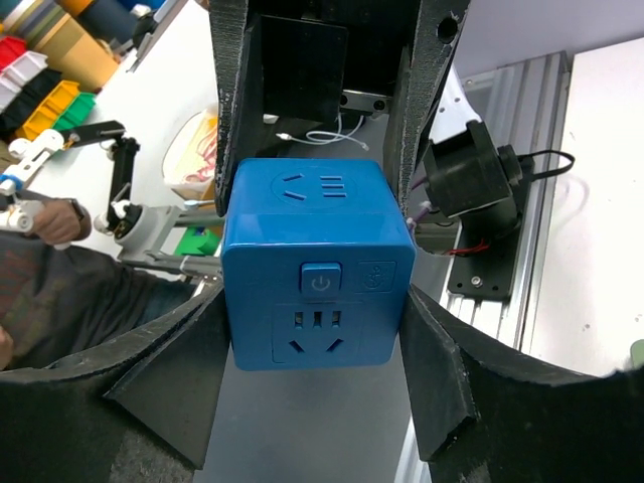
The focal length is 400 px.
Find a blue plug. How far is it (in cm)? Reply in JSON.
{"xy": [318, 251], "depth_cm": 11.6}
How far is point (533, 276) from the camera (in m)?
0.42
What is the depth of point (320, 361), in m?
0.15
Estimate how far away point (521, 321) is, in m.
0.41
